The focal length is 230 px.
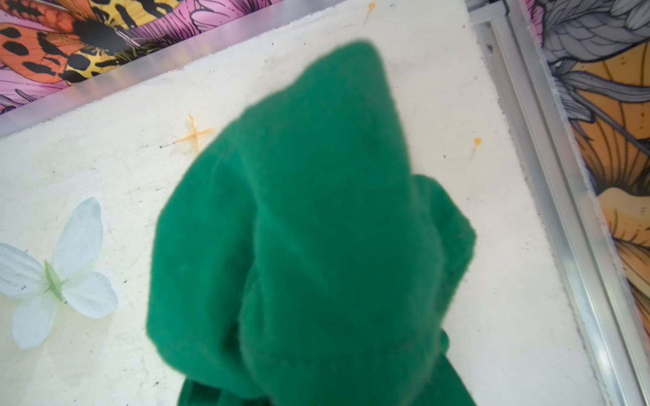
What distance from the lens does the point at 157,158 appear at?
16.7cm

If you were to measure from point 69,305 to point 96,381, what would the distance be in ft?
0.183

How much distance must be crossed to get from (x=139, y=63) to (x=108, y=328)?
0.640ft

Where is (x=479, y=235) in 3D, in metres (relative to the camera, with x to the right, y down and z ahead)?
(0.102, 0.012, 0.143)

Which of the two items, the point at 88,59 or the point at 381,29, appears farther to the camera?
the point at 88,59

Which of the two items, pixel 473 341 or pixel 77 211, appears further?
pixel 77 211

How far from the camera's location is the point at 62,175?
174 millimetres

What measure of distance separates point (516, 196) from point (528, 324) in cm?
7.4

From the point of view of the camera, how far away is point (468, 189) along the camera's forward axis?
0.145m

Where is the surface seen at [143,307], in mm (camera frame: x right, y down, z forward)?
(-126, 62, 162)

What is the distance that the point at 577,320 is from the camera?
0.452ft

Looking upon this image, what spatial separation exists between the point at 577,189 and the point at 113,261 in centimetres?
36.1

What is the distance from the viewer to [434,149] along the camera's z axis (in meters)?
0.149

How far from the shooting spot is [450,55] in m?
0.151

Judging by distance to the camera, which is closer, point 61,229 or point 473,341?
point 473,341

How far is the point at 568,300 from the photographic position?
13.7 centimetres

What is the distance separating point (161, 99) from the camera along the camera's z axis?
0.553 ft

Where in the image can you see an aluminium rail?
(548, 176)
